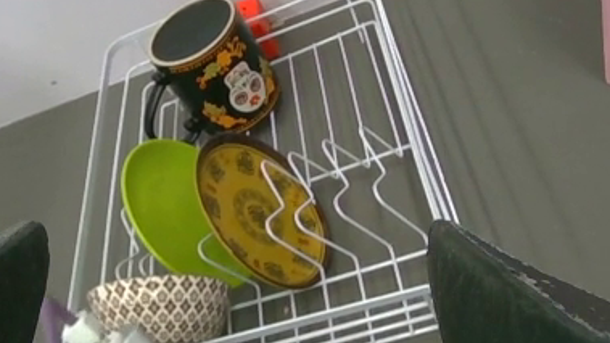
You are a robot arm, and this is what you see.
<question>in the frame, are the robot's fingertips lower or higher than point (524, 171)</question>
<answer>lower</answer>
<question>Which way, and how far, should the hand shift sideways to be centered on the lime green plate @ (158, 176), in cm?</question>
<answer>left by 7.7 centimeters</answer>
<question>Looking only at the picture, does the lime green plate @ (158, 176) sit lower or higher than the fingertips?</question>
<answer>higher</answer>
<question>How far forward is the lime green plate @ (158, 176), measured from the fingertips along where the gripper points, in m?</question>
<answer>0.253 meters</answer>
